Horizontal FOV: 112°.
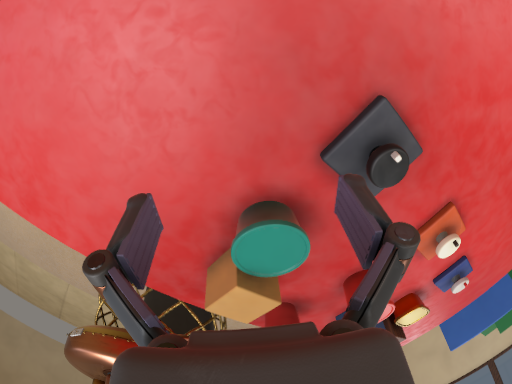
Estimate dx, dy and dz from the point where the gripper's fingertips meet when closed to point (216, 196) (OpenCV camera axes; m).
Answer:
(-0.048, 0.001, 0.212)

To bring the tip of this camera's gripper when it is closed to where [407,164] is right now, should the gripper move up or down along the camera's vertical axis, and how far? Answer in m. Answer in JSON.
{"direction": "up", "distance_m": 0.038}

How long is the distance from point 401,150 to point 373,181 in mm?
50

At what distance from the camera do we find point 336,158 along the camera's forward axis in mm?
305

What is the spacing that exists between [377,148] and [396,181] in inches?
2.01

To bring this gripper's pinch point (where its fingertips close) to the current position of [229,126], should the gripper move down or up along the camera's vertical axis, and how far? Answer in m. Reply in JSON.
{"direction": "up", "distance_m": 0.080}

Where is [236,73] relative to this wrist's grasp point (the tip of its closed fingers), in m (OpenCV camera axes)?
(-0.015, -0.130, 0.121)

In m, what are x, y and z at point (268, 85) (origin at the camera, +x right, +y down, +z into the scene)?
(0.013, -0.115, 0.267)

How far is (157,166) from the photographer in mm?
315

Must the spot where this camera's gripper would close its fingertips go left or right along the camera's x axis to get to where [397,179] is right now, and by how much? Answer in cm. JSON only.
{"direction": "right", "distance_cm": 17.7}

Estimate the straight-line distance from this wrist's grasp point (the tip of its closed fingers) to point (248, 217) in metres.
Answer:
0.202

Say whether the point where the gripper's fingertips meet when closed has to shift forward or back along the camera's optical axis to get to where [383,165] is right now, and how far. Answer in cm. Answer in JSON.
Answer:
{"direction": "forward", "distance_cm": 13.7}

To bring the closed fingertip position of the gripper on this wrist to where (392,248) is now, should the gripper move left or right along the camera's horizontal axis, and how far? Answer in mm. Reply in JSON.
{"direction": "right", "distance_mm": 56}

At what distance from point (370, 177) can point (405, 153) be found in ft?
0.168

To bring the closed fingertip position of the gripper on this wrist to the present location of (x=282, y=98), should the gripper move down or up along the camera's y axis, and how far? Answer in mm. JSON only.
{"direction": "up", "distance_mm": 109}

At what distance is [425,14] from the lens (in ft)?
0.701

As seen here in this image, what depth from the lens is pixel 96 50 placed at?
0.222m

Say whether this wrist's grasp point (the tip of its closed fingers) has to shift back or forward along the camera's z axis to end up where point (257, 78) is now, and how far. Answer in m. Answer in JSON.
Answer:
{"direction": "forward", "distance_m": 0.125}

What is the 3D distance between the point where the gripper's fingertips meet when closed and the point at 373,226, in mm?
66

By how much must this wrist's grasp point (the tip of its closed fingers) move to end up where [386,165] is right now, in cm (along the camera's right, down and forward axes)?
(15.4, -3.5, 13.7)
